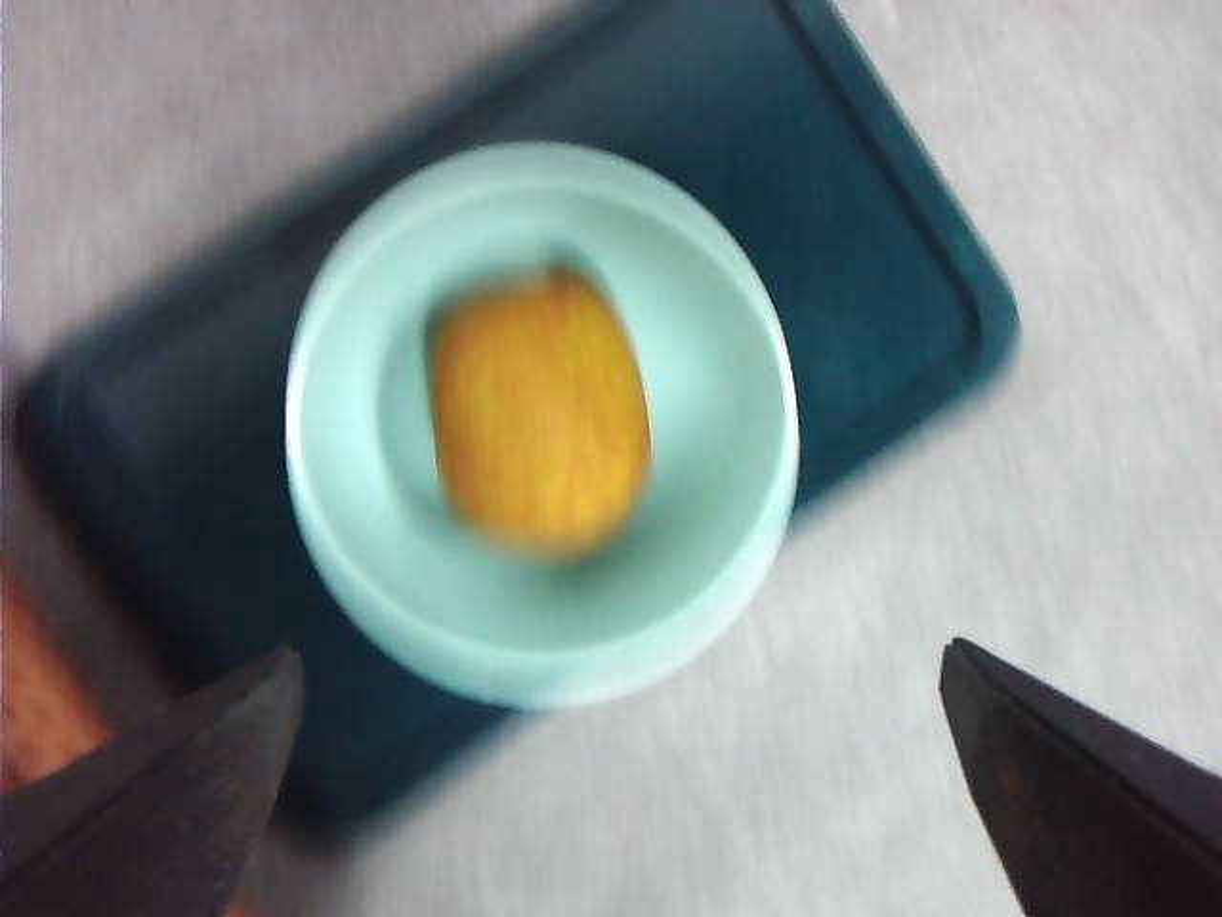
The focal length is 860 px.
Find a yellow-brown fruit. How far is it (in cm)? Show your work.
Position in the image: (539, 409)
Edges: (434, 426), (643, 403)
Apparent size = √((643 − 434)² + (426 − 403)²) = 210 px
Real size ≈ 5.6 cm
Distance from the camera = focal length × real size / apparent size = 860 × 5.6 / 210 = 22.9 cm
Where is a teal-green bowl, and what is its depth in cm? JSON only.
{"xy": [707, 383], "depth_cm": 24.9}
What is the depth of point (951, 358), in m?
0.275
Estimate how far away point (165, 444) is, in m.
0.257
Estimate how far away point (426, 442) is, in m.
0.245
